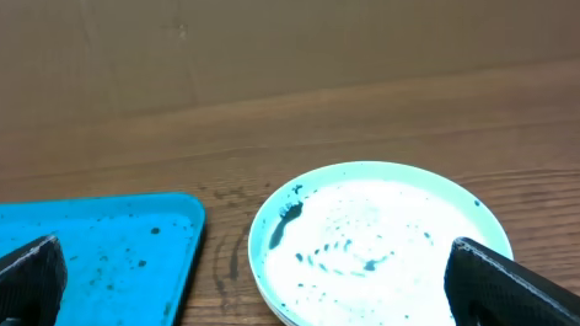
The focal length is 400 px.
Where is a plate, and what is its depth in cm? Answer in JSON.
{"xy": [356, 228], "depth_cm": 32.9}
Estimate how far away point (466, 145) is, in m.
0.424
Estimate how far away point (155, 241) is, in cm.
37.1
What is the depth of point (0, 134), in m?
0.692
